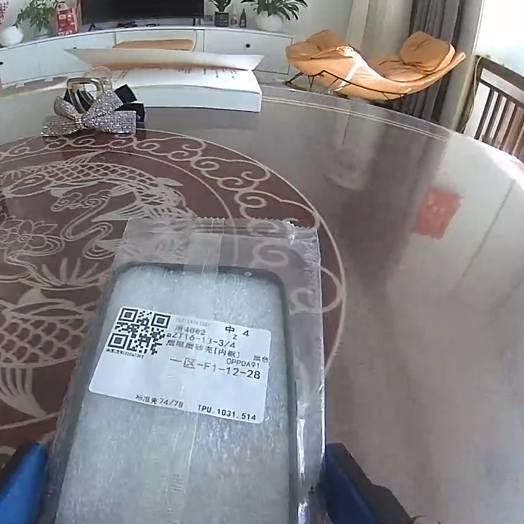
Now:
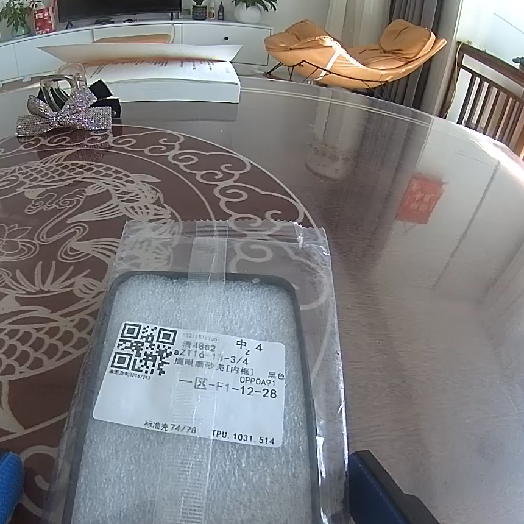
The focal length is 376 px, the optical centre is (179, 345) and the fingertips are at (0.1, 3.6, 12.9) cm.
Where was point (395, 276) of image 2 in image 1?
[409, 290]
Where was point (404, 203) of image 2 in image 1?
[421, 217]
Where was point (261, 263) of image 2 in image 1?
[276, 266]
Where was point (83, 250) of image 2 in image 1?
[108, 248]
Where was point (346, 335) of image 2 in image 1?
[360, 347]
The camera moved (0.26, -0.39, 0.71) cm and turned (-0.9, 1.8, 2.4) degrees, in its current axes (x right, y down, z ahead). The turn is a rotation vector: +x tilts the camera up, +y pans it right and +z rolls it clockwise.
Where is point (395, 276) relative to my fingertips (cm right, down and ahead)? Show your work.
Match in image 1: (409, 290)
Lens distortion: too large to triangulate
Depth by eye ≈ 16.9 cm
Right of the camera ≈ 11.2 cm
Down from the camera ≈ -3.6 cm
Offset = (right, down, depth) - fingertips = (11.2, -3.6, 16.9) - (0.1, 3.6, 12.9) = (11.1, -7.2, 4.0) cm
Would the fingertips close on that exact spot? no
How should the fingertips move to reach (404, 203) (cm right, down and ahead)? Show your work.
Match in image 1: (421, 217)
Lens distortion: too large to triangulate
Depth by eye ≈ 21.4 cm
Right of the camera ≈ 15.7 cm
Down from the camera ≈ -9.9 cm
Offset = (right, down, depth) - fingertips = (15.7, -9.9, 21.4) - (0.1, 3.6, 12.9) = (15.6, -13.5, 8.5) cm
Would the fingertips close on that exact spot? no
